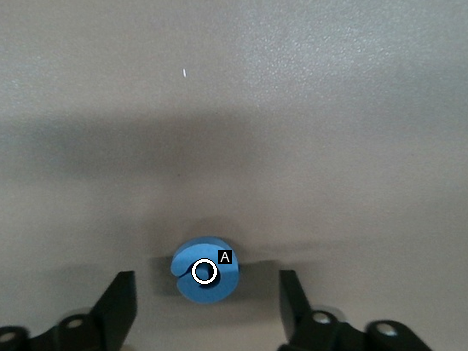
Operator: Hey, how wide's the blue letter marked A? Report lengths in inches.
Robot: 1.2 inches.
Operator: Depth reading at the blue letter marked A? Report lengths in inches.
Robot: 6.1 inches.
